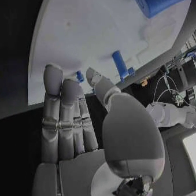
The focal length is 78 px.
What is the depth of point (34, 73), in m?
0.082
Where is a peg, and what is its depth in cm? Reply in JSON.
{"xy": [118, 64], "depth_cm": 12.2}
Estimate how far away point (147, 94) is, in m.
2.571
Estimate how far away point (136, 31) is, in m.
0.099
